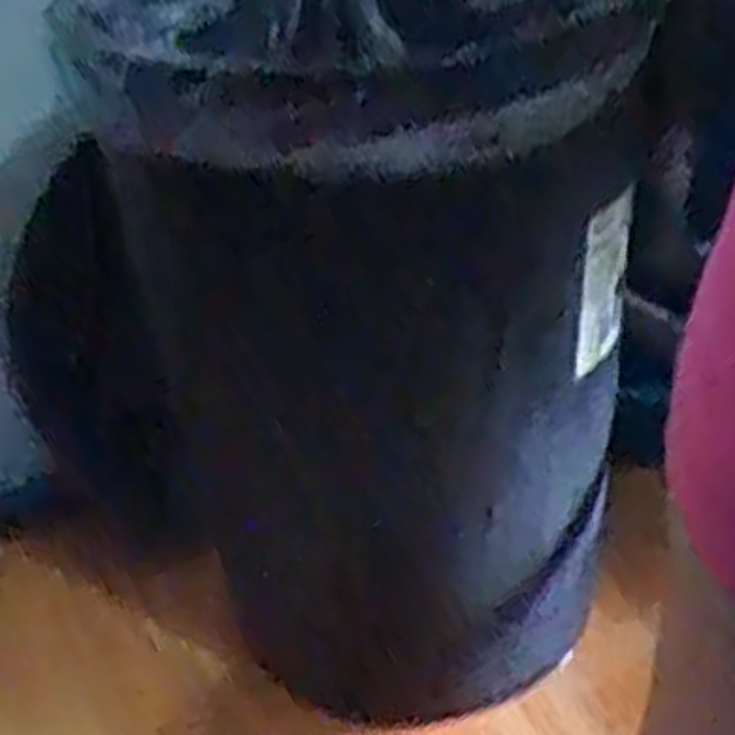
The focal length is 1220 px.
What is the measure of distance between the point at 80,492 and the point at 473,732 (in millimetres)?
515

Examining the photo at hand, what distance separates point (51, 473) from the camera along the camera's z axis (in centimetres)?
120.1

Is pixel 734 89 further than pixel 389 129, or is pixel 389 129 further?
pixel 734 89

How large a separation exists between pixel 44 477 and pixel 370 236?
67.0cm

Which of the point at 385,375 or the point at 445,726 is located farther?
the point at 445,726

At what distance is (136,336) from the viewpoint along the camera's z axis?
108.7cm

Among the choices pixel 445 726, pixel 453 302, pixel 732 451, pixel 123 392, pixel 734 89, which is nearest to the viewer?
pixel 732 451

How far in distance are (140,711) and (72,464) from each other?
25.9cm

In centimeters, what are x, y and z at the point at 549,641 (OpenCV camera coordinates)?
(14.3, 21.5, 94.3)

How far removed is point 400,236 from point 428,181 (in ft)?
0.103

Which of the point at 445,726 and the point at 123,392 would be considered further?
the point at 123,392

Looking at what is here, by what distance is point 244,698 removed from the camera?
978 mm

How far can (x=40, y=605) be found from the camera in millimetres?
1211

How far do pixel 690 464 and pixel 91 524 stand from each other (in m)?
1.126

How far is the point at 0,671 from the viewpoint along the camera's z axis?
124.6cm

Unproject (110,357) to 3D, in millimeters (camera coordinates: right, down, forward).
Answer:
(-226, -8, 1103)

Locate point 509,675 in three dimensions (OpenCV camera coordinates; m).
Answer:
(0.112, 0.243, 0.946)

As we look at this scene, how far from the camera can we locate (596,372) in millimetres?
819

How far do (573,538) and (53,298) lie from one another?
16.86 inches

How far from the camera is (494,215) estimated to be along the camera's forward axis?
0.666 meters

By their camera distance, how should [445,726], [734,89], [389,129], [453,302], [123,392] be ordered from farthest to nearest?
[123,392] > [734,89] > [445,726] > [453,302] > [389,129]

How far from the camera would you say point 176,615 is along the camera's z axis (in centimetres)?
107.3

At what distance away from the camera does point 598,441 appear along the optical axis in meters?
0.870
